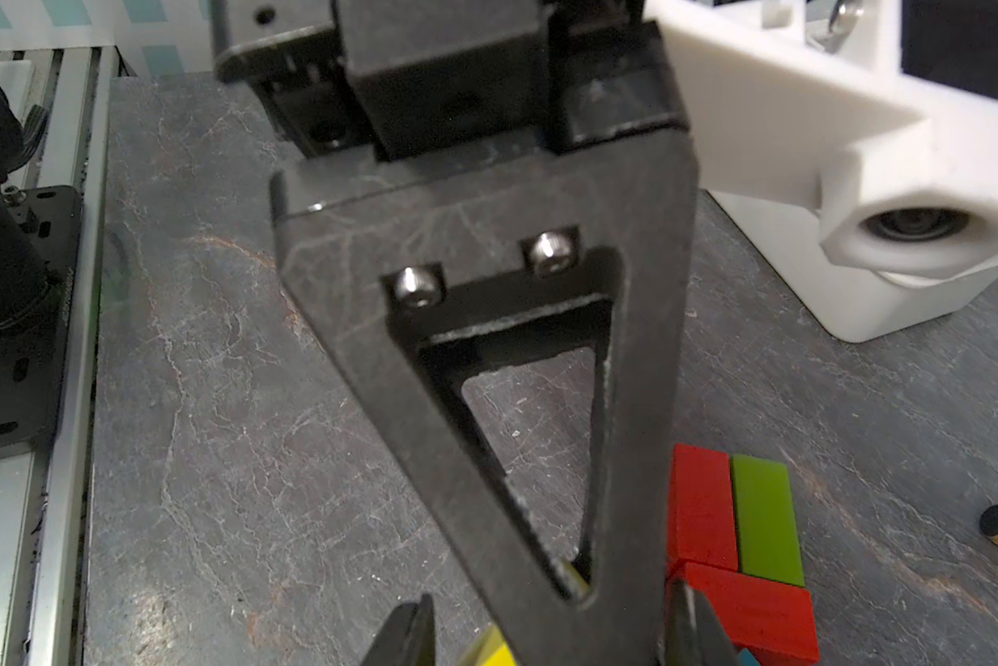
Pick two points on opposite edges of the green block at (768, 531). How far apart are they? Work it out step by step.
True size ≈ 5.8 cm
Edges: (762, 459), (772, 579)
Apparent size = √((772 - 762)² + (579 - 459)²) = 120 px
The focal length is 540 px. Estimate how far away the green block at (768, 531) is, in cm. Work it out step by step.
Depth = focal length × true size / apparent size = 540 × 5.8 / 120 = 26.1 cm
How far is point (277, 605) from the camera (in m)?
0.252
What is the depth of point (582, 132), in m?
0.085
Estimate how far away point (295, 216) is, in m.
0.085
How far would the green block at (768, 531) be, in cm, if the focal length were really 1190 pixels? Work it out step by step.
Depth = focal length × true size / apparent size = 1190 × 5.8 / 120 = 57.5 cm
